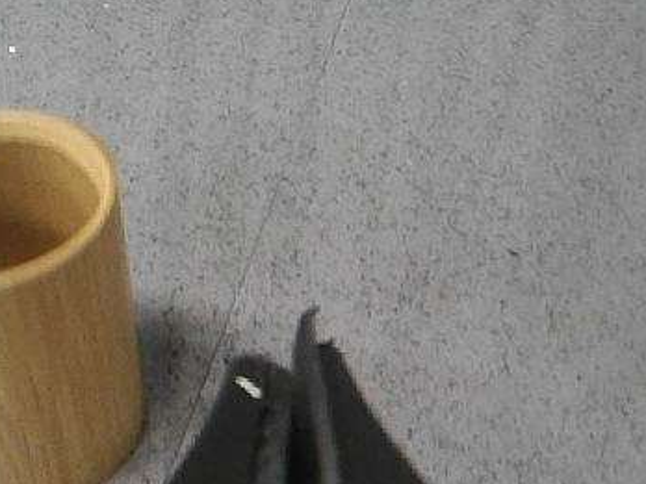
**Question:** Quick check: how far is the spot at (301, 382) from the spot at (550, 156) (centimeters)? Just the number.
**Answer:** 43.1

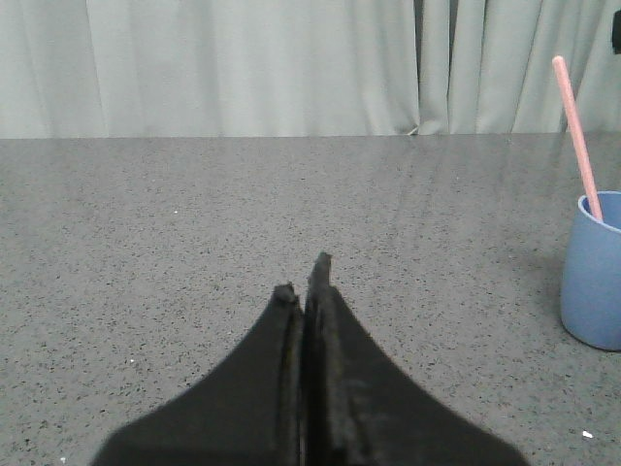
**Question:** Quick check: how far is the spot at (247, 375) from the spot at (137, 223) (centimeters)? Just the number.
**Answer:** 48.8

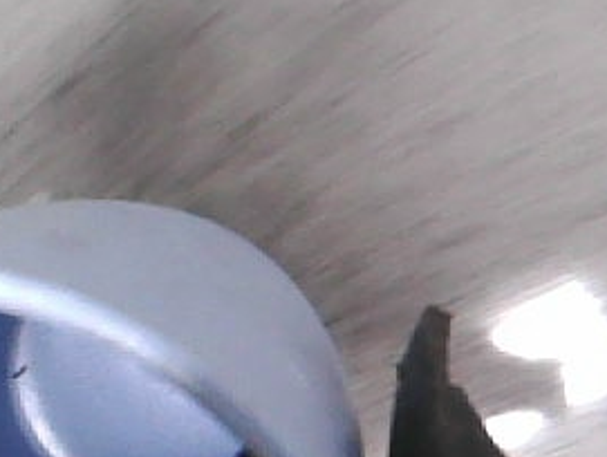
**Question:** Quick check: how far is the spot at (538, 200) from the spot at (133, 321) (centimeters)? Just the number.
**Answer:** 15.2

